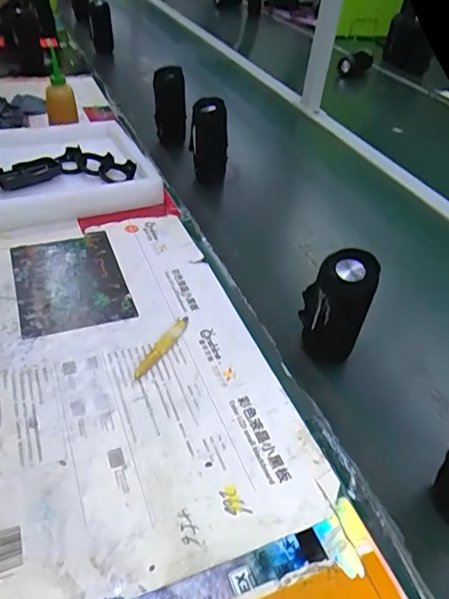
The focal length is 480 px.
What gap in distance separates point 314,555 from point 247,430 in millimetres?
137

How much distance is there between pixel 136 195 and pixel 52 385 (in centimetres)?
41.3

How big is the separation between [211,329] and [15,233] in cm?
35.4

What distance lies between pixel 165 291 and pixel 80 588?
0.373m

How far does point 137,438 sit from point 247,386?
140 millimetres

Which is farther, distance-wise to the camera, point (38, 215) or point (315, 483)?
point (38, 215)

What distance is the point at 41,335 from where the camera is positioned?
59.6 centimetres

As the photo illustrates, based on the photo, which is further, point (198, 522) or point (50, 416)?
point (50, 416)

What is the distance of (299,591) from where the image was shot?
0.396 metres

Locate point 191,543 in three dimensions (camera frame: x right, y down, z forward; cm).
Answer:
(-2.9, 21.5, 42.0)

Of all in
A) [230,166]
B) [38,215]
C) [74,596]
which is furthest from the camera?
[230,166]

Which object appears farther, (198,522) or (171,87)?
(171,87)

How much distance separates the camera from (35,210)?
74.9 centimetres

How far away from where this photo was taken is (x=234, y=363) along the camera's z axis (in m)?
0.583

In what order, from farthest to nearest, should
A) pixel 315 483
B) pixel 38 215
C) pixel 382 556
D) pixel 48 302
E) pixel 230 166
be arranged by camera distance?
pixel 230 166 > pixel 38 215 > pixel 48 302 > pixel 315 483 > pixel 382 556

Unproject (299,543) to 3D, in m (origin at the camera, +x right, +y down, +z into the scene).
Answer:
(0.068, 0.221, 0.431)

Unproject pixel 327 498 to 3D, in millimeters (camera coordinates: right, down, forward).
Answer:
(100, 193, 461)

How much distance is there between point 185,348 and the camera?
59.9 cm

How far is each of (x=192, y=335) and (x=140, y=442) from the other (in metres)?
0.166

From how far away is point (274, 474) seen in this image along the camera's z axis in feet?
1.570

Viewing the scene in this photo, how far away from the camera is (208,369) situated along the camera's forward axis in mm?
576

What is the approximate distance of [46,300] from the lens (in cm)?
64.3

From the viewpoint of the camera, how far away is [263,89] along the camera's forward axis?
142.0 cm
